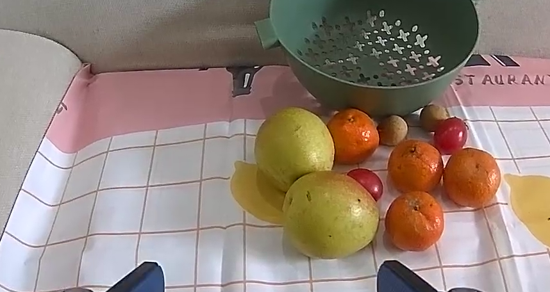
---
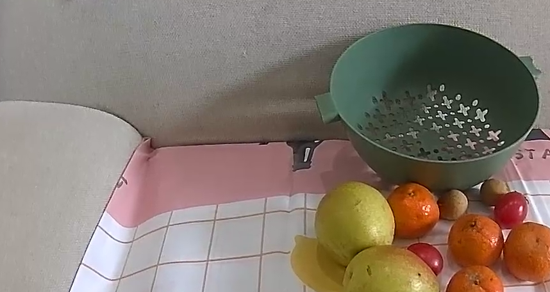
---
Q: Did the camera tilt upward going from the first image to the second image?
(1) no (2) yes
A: 2
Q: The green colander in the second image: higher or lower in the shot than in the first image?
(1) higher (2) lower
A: 2
